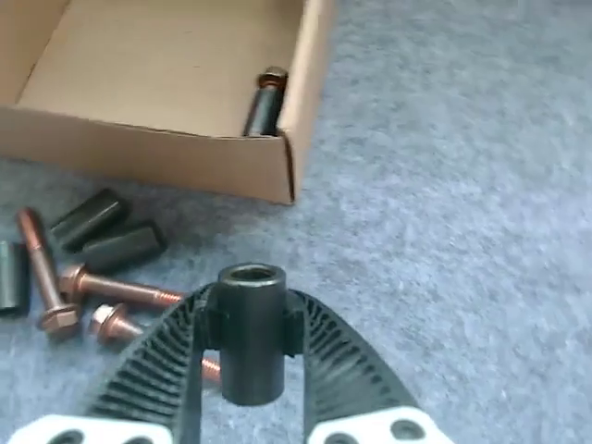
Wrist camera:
### Grasp planning: width of the black sleeve? [inches]
approx. 0.8 in

### Which has more distance from the camera: the sleeves or the black sleeve?
the sleeves

### Can u tell how long the black sleeve is
[inches]
approx. 1.6 in

